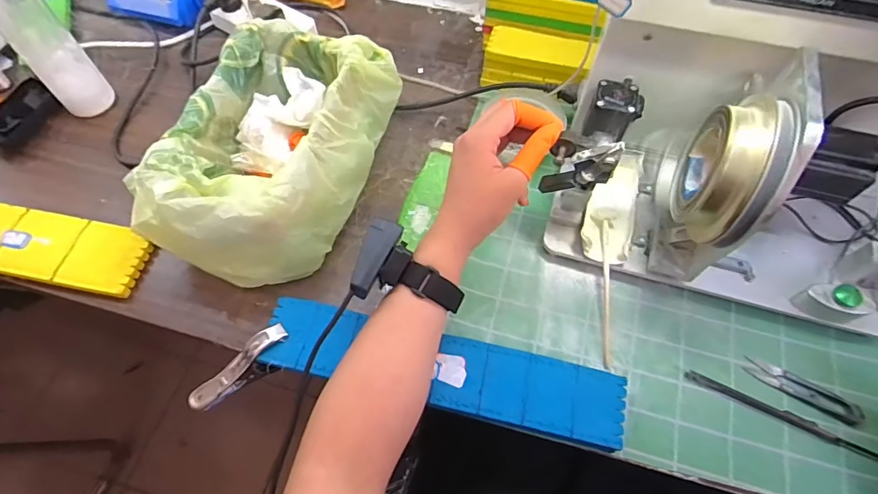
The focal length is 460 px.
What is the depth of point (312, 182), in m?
0.45
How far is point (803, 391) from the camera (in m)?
0.43
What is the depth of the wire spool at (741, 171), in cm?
37.1
